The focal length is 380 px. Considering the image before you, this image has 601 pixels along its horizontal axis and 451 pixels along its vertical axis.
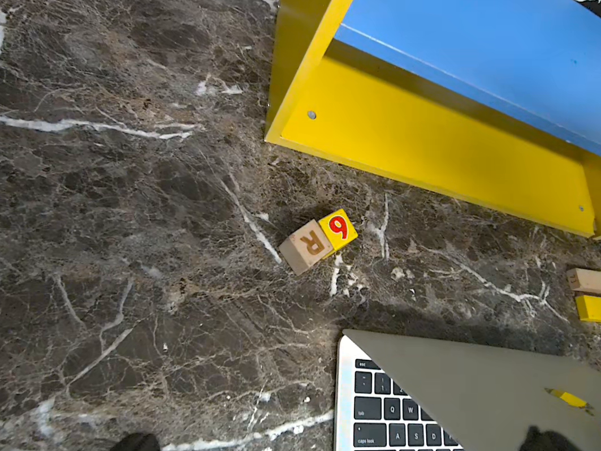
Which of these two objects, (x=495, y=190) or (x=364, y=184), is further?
(x=495, y=190)

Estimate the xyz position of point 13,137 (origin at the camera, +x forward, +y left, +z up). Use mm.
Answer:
(297, 202, 58)

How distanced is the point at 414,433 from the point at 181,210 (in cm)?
26.4

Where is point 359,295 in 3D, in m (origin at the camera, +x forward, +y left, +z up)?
(0.349, -0.056, -0.061)

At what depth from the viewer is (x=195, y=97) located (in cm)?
36.0

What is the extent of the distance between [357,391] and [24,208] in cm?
27.5

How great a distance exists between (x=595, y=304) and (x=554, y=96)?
0.922 ft

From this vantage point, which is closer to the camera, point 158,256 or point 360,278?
point 158,256

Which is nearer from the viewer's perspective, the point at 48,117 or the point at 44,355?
the point at 44,355

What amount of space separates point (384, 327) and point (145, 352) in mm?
198

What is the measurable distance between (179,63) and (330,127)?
0.492 feet

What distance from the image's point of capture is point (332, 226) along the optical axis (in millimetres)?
331

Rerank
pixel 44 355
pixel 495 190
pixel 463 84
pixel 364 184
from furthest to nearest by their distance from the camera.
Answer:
pixel 495 190 → pixel 364 184 → pixel 463 84 → pixel 44 355

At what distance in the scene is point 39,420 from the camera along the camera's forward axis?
24.5cm

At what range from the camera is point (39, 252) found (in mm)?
277

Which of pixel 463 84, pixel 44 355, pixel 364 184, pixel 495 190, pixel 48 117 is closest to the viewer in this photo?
pixel 44 355

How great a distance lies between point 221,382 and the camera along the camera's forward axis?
28.5 centimetres

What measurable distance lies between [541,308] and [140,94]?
478 mm

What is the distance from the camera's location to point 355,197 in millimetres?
386

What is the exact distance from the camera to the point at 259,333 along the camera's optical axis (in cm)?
30.7

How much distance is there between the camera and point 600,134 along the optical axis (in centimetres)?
33.8

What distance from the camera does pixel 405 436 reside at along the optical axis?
313 millimetres

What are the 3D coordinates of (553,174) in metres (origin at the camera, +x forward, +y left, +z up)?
(0.516, -0.368, 0.070)
